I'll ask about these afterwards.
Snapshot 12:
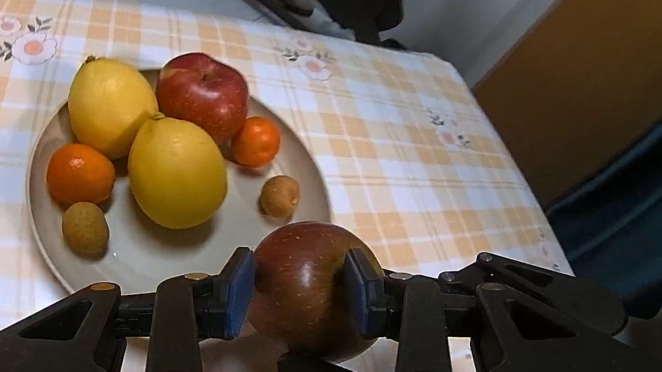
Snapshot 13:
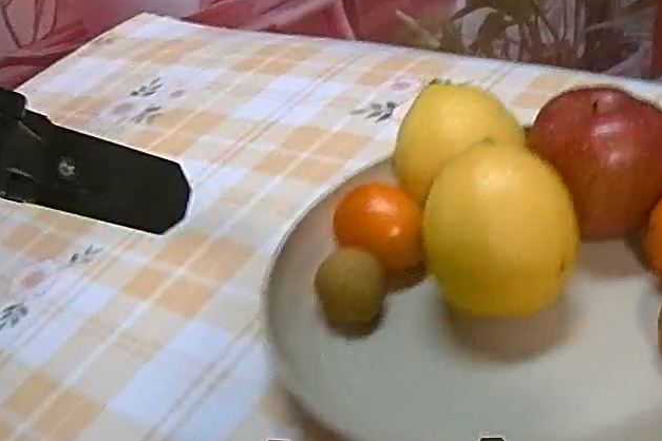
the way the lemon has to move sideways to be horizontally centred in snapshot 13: left.
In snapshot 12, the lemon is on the left.
